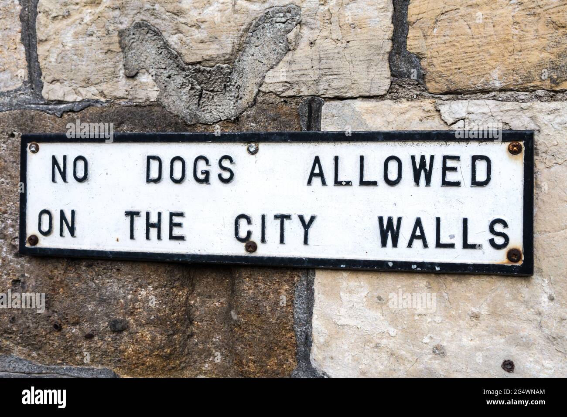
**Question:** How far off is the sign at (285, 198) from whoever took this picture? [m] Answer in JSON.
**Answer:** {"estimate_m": 0.749}

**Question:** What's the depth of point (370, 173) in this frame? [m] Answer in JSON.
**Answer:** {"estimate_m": 0.734}

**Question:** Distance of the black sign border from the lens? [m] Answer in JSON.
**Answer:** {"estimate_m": 0.751}

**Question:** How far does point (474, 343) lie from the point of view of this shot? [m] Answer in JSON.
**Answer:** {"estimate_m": 0.726}

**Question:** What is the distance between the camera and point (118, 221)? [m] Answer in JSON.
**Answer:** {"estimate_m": 0.788}

